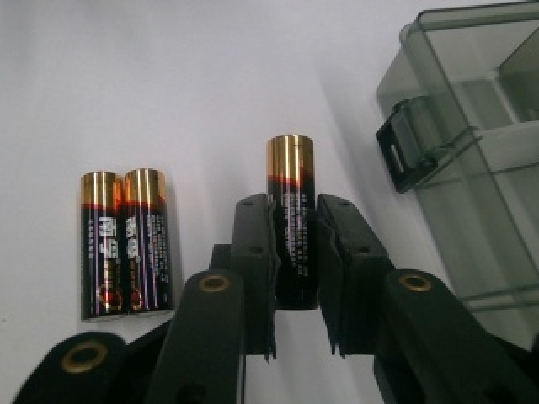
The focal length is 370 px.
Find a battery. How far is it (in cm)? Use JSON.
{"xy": [288, 147], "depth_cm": 9.5}
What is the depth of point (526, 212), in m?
0.150
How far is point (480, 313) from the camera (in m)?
0.122
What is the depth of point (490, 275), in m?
0.112
